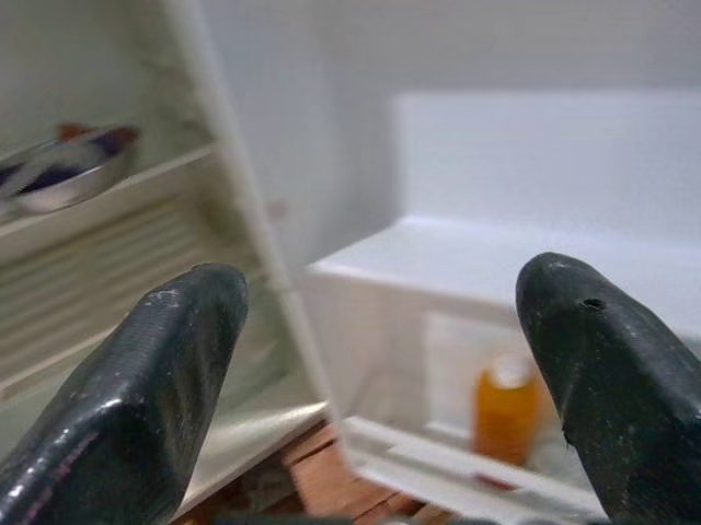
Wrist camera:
What is the distance between the spot at pixel (x=87, y=311) and the spot at pixel (x=552, y=333), measured point to point? Give it in cm. Tell me briefly. -> roughly 59.7 cm
Find which of the spot at pixel (x=288, y=265) and the spot at pixel (x=214, y=466) lies farther from the camera. Tell me briefly. -> Probably the spot at pixel (x=214, y=466).
Depth reading at the spot at pixel (x=552, y=333)? Give it in cm. Tell me briefly. -> Somewhere near 8.5 cm.
What is the depth value of the spot at pixel (x=218, y=125)? Give it in cm. Answer in a sentence. -> It's 27.0 cm away.
how far away is the spot at pixel (x=87, y=311) from the camera in this shot
Give it in cm. Tell me briefly. -> 55.3 cm, roughly.
Give me the range from the camera to the spot at pixel (x=101, y=325). Give it in cm. Answer in a sentence. -> It's 53.2 cm away.
